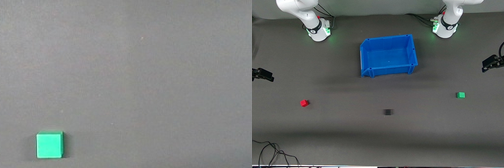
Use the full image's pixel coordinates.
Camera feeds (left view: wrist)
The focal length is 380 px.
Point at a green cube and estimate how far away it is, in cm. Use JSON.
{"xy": [50, 146], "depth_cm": 57.1}
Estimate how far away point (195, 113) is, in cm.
58.6
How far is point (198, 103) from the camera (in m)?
0.584
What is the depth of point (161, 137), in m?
0.590
